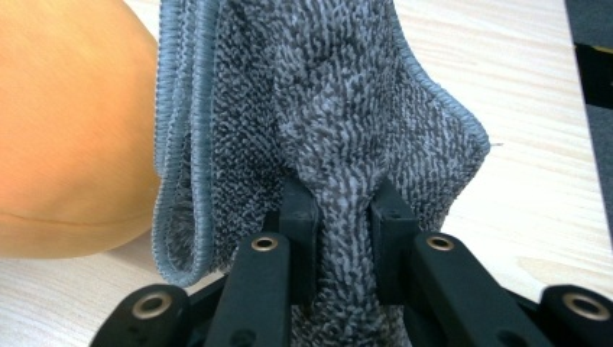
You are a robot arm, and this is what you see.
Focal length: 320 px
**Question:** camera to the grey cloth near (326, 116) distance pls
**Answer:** 0.082 m or so.

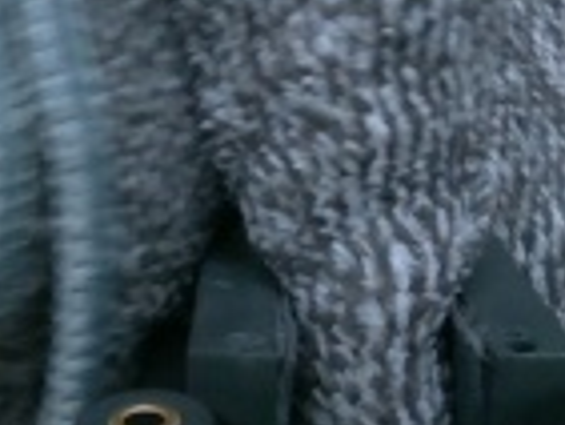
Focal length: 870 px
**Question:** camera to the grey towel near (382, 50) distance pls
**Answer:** 0.080 m or so.

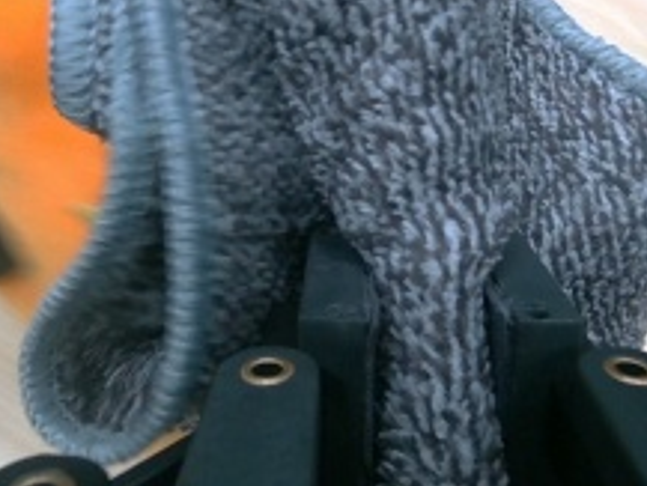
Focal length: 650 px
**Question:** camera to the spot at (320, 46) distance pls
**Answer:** 0.086 m or so.

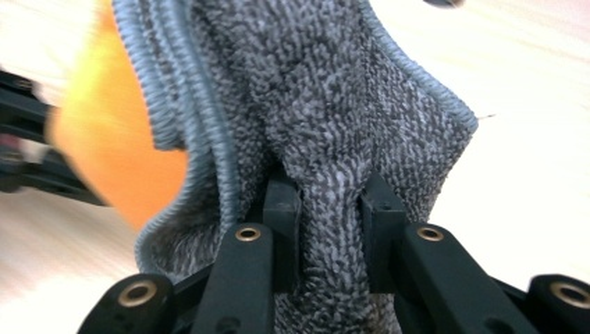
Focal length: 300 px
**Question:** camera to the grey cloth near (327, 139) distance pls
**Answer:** 0.081 m or so.

